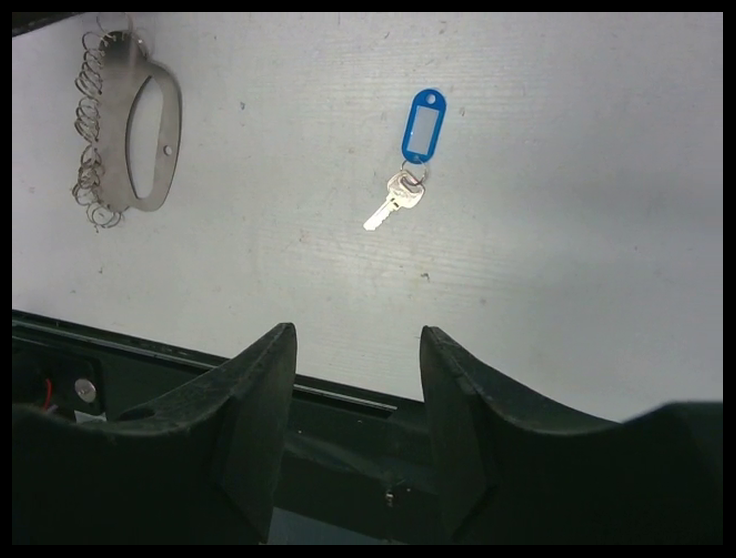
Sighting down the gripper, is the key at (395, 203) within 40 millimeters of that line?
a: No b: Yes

a

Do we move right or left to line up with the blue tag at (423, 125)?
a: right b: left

a

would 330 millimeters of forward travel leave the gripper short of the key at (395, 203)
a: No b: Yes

a

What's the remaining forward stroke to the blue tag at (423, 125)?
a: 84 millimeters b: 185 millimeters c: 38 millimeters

b

